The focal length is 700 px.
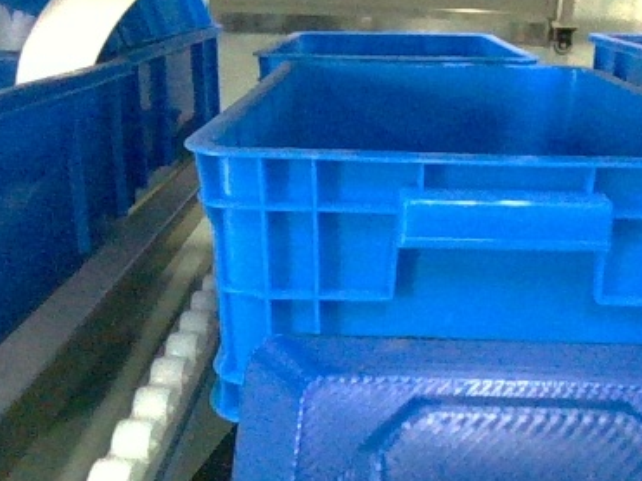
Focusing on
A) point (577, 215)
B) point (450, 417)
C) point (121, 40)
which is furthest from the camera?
point (121, 40)

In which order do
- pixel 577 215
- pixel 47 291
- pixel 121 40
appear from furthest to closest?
pixel 121 40
pixel 47 291
pixel 577 215

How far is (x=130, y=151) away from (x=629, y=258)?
0.58 m

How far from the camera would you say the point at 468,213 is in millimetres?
330

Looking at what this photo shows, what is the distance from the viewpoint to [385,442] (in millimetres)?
63

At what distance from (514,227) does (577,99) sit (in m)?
0.44

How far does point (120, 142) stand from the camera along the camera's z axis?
719 millimetres

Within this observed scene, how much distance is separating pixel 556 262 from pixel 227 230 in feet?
0.56

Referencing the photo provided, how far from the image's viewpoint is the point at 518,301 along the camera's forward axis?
14.26 inches

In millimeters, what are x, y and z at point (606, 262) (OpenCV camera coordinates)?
(148, 11, 350)

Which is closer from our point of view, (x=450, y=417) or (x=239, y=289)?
(x=450, y=417)

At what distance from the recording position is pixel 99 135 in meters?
0.68

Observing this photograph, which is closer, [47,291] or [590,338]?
[590,338]

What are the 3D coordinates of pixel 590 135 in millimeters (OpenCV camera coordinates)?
(267, -104, 672)

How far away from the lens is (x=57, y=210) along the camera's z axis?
60.1 centimetres

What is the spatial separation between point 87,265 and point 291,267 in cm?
29.3

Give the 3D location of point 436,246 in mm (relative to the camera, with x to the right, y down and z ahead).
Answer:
(56, 3, 335)

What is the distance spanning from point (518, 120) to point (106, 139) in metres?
0.42

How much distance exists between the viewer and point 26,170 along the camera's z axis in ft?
1.78

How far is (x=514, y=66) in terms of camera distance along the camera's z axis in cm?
72.3

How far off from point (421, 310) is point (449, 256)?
35 mm

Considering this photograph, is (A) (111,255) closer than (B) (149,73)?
Yes

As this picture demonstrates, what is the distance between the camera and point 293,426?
0.06 meters
